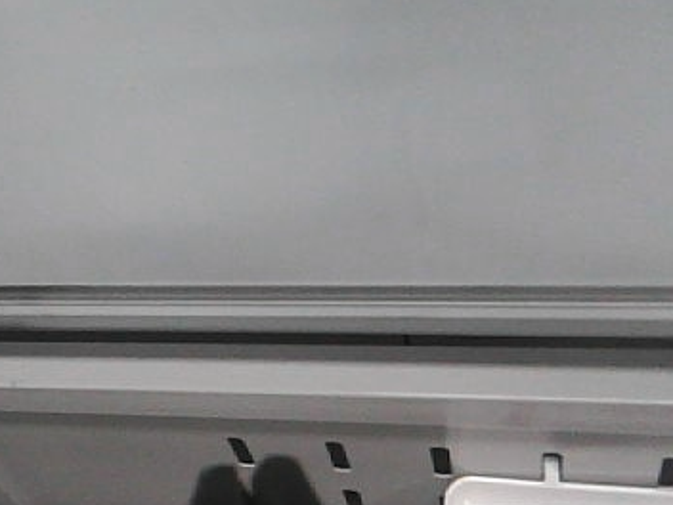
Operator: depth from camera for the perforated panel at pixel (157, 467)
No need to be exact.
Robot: 414 millimeters
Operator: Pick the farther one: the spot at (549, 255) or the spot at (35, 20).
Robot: the spot at (549, 255)
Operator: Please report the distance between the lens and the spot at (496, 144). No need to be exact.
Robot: 233 millimeters
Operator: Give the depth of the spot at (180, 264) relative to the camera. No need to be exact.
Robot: 278 millimeters
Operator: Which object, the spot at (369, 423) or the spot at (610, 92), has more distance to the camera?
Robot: the spot at (369, 423)
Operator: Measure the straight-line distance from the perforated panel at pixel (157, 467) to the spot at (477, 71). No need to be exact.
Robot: 265 millimeters
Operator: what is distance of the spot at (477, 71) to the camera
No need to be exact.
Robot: 217 millimeters
